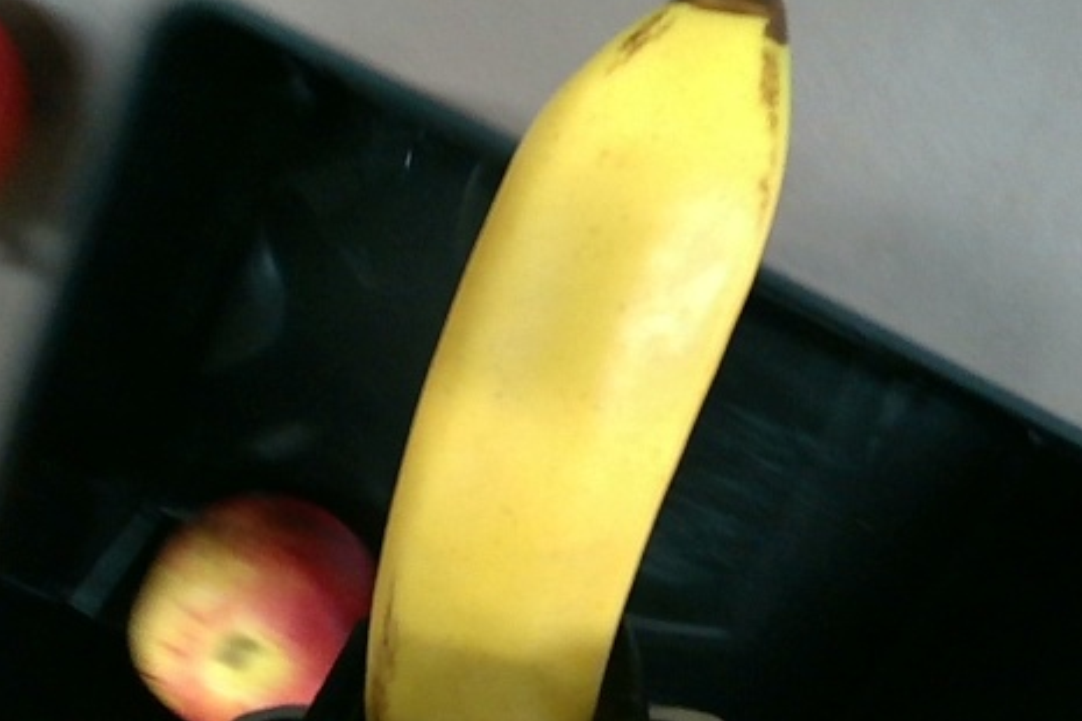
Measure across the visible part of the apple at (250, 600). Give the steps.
Real size: about 7.6 cm
Endpoints: (179, 715), (311, 504)
Size in pixels = sqrt((311 - 179)^2 + (715 - 504)^2) = 249 px
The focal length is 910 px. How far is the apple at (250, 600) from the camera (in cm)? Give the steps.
Depth = focal length * real size / size in pixels = 910 * 7.6 / 249 = 27.8 cm
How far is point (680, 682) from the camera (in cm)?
35.5
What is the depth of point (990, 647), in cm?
31.6
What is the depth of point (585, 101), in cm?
11.4
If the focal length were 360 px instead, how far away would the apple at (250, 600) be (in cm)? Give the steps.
Depth = focal length * real size / size in pixels = 360 * 7.6 / 249 = 11.0 cm
